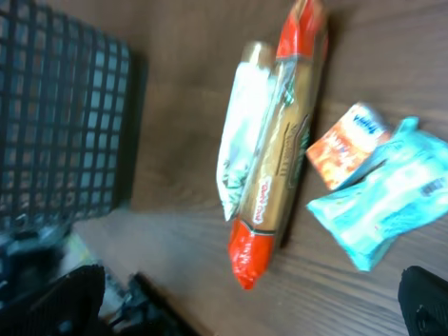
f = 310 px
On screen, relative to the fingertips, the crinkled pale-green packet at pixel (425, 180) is higher.
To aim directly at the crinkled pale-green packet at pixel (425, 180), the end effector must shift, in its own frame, down.
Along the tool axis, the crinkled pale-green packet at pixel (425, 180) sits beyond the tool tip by 146 millimetres.
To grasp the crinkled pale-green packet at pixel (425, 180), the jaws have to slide right.
